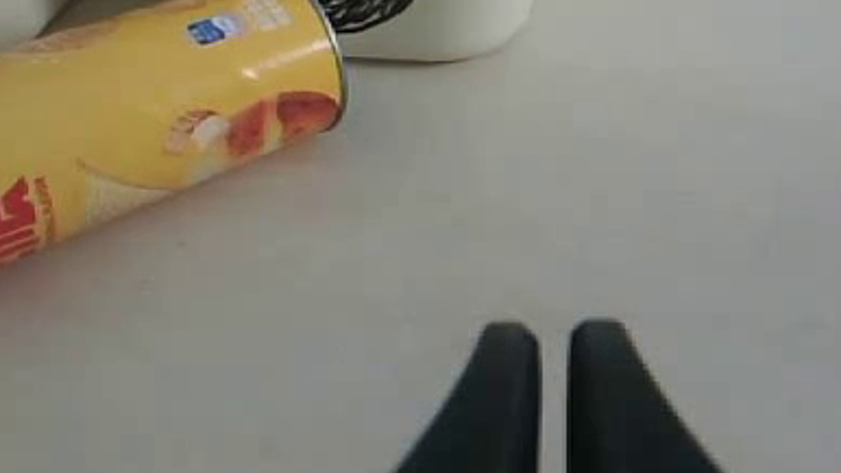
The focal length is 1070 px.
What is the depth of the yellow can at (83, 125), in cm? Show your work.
Actual span: about 6.3 cm
Edges: (48, 38), (121, 215)
Span in the image = sqrt((121 - 48)^2 + (215 - 38)^2) = 191 px
Distance = focal length * actual span / span in the image = 1070 * 6.3 / 191 = 35.3 cm
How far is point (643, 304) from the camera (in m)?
0.372
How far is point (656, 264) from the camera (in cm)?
38.9
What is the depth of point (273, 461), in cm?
31.0
